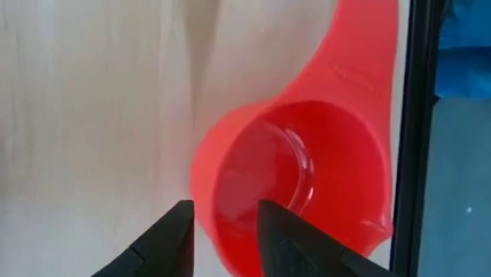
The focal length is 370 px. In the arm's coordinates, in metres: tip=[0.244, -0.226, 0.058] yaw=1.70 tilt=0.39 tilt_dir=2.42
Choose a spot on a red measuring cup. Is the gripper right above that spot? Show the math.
Red measuring cup: at (294, 151)
Spot straight below the gripper: (201, 199)
Error right in the picture ≈ 0.055 m
Error up in the picture ≈ 0.014 m
Picture right, in the arm's axes = (cos(yaw), sin(yaw)) = (cos(1.70), sin(1.70)) = (-0.129, 0.992)
Picture up, in the arm's axes = (-sin(yaw), cos(yaw)) = (-0.992, -0.129)
Move = error right × picture right + error up × picture up = 0.055 × (-0.129, 0.992) + 0.014 × (-0.992, -0.129) = (-0.021, 0.053) m
Goal = tip + move = (0.244, -0.226) + (-0.021, 0.053) = (0.223, -0.173) m
Distance to move = √((-0.021)² + 0.053²) = 0.057 m
Lined up (within 0.02 m)? 0.057 ≥ 0.02, so no
